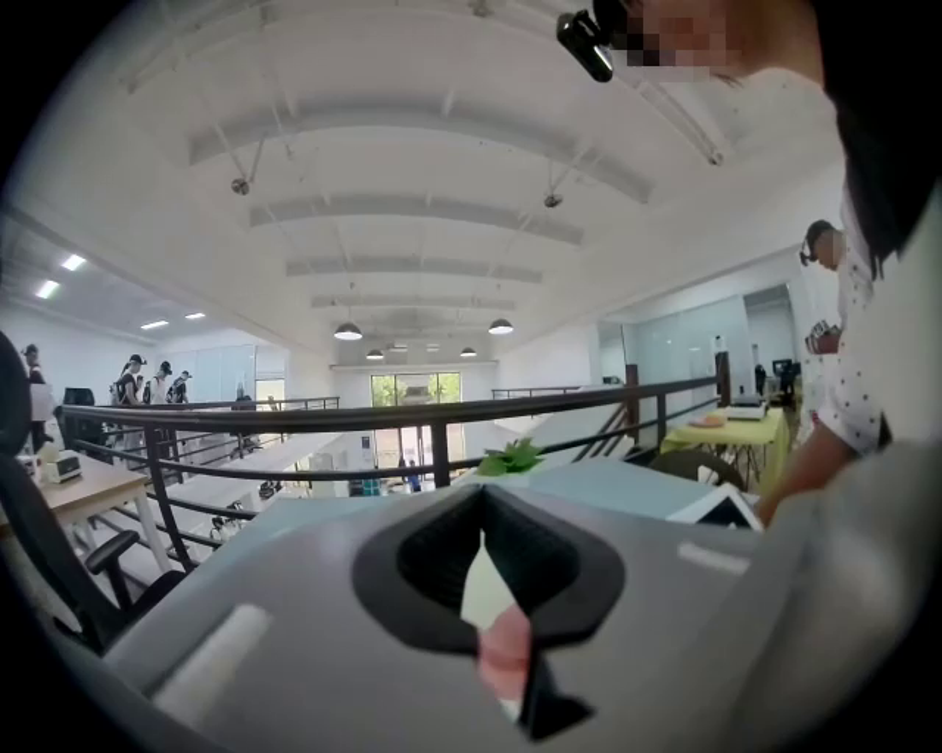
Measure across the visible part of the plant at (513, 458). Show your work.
Real span ≈ 16.9 cm
Edges: (476, 472), (539, 449)
Span in pixels = √((539 − 476)² + (472 − 449)²) = 67 px
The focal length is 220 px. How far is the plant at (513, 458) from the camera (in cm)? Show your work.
Depth = focal length × real span ÷ span in pixels = 220 × 16.9 ÷ 67 = 55.5 cm
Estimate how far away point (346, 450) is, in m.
7.484
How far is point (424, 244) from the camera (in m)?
3.994
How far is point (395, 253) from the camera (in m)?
4.172
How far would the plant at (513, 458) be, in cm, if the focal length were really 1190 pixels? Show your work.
Depth = focal length × real span ÷ span in pixels = 1190 × 16.9 ÷ 67 = 300.2 cm
